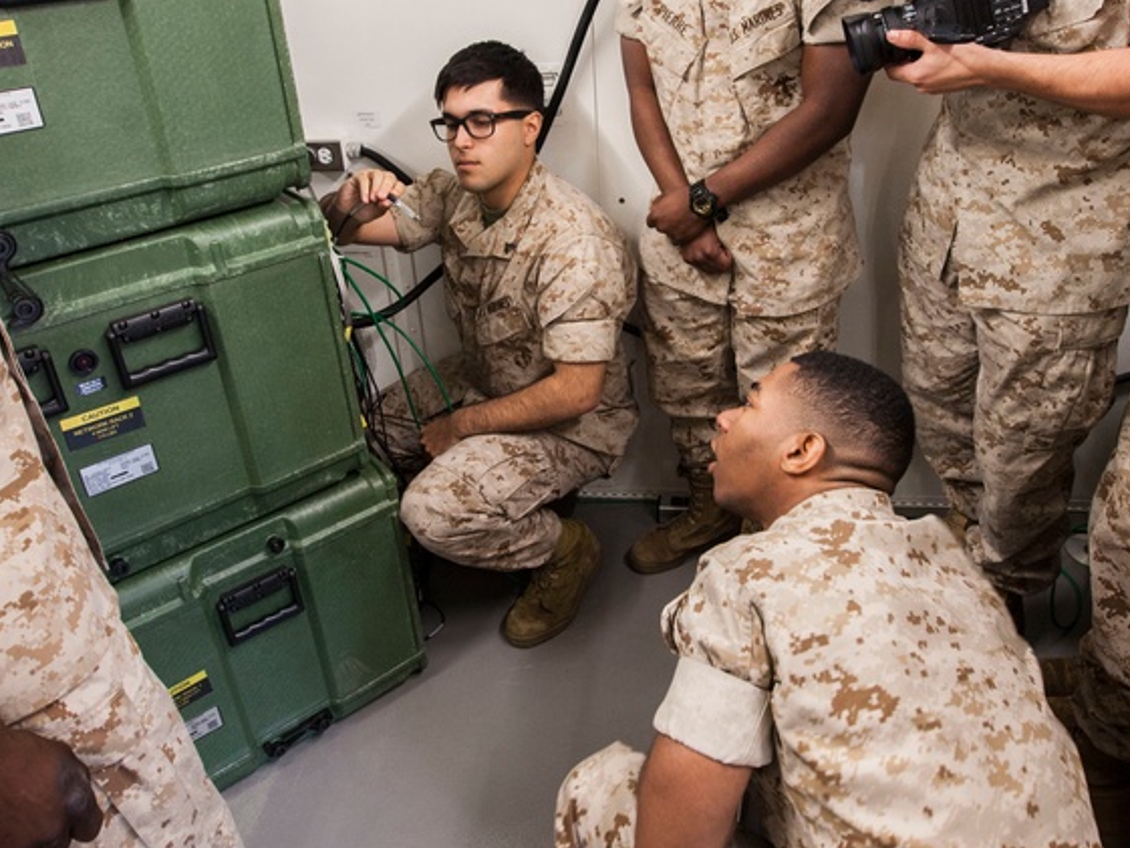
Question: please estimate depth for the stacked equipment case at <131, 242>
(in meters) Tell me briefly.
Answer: Looks like 1.47 metres.

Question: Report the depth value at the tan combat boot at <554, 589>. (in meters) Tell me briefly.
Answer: Somewhere near 2.10 metres.

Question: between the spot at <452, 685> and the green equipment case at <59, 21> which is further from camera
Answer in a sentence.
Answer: The spot at <452, 685> is the farther one.

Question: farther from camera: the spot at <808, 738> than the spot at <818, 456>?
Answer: No.

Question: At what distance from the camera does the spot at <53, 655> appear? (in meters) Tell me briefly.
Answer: Approximately 1.06 metres.

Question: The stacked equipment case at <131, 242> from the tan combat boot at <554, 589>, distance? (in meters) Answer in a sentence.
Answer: I get 1.05 metres.

